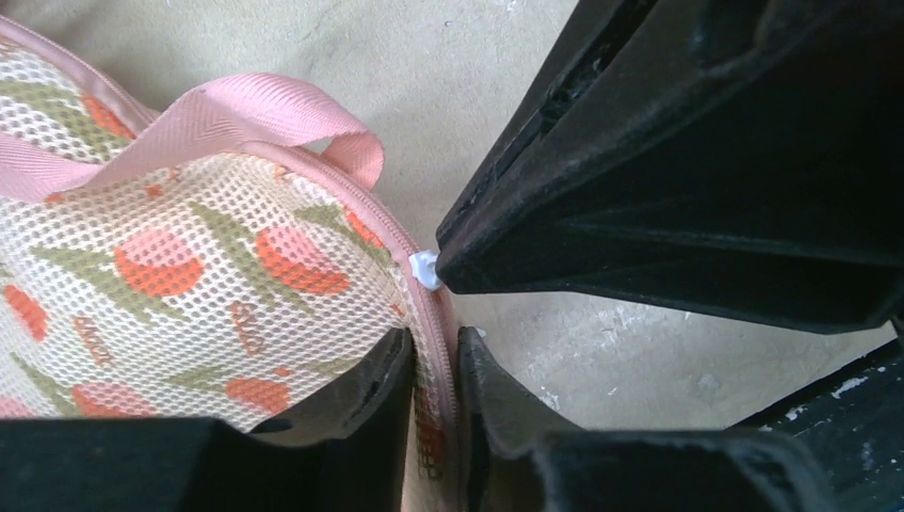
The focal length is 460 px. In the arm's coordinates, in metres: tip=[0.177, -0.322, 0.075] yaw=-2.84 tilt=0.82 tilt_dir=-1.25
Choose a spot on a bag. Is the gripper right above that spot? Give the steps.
Bag: pixel (208, 282)
Spot straight below the gripper: (435, 335)
Error right in the picture: about -0.071 m
Error up in the picture: about 0.018 m
Picture right, in the arm's axes = (cos(yaw), sin(yaw)) = (cos(-2.84), sin(-2.84)) = (-0.955, -0.297)
Picture up, in the arm's axes = (-sin(yaw), cos(yaw)) = (0.297, -0.955)
Move = error right * picture right + error up * picture up = -0.071 * (-0.955, -0.297) + 0.018 * (0.297, -0.955) = (0.073, 0.004) m
Target = tip + move = (0.177, -0.322) + (0.073, 0.004) = (0.250, -0.318) m
Length of the move = sqrt(0.073^2 + 0.004^2) = 0.073 m
Lined up (within 0.02 m)? 0.073 >= 0.02, so no
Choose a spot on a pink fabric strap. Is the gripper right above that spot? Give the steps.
Pink fabric strap: pixel (261, 107)
Spot straight below the gripper: (435, 335)
Error right in the picture: about -0.044 m
Error up in the picture: about 0.065 m
Picture right, in the arm's axes = (cos(yaw), sin(yaw)) = (cos(-2.84), sin(-2.84)) = (-0.955, -0.297)
Picture up, in the arm's axes = (-sin(yaw), cos(yaw)) = (0.297, -0.955)
Move = error right * picture right + error up * picture up = -0.044 * (-0.955, -0.297) + 0.065 * (0.297, -0.955) = (0.061, -0.049) m
Target = tip + move = (0.177, -0.322) + (0.061, -0.049) = (0.238, -0.371) m
Length of the move = sqrt(0.061^2 + (-0.049)^2) = 0.078 m
Lined up (within 0.02 m)? 0.078 >= 0.02, so no
